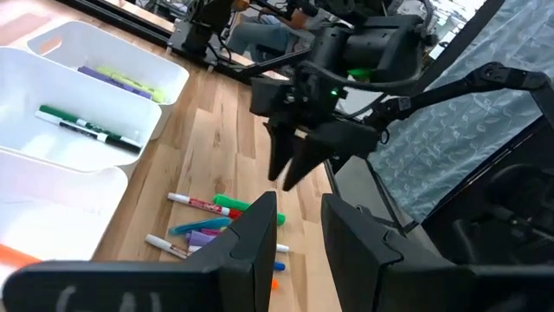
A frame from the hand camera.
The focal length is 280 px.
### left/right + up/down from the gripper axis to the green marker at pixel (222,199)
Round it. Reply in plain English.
Go 0.10 m to the left and 0.15 m down.

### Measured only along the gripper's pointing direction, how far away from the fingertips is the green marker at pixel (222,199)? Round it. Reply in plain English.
Around 0.28 m to go.

